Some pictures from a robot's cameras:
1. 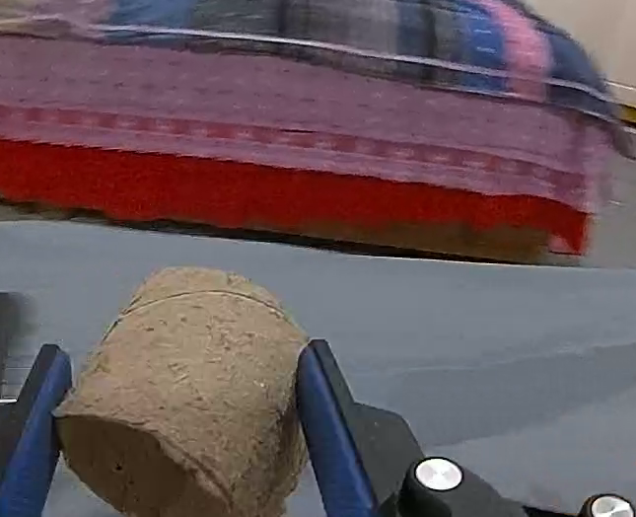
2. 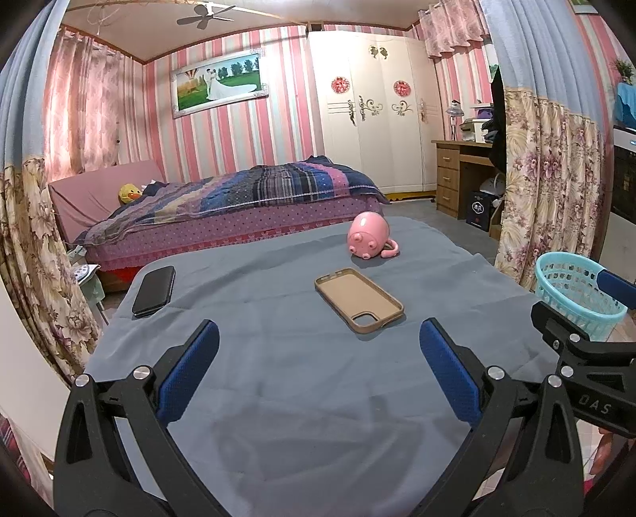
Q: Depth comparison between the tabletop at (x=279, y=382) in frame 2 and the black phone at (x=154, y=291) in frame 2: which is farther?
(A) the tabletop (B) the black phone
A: (B) the black phone
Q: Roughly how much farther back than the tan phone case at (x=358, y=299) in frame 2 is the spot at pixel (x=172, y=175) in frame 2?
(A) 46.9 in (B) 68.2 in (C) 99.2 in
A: (C) 99.2 in
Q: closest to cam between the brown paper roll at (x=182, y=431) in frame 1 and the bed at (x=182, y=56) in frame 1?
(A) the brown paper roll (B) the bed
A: (A) the brown paper roll
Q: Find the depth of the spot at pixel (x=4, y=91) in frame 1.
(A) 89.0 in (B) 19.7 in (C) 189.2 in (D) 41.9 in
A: (D) 41.9 in
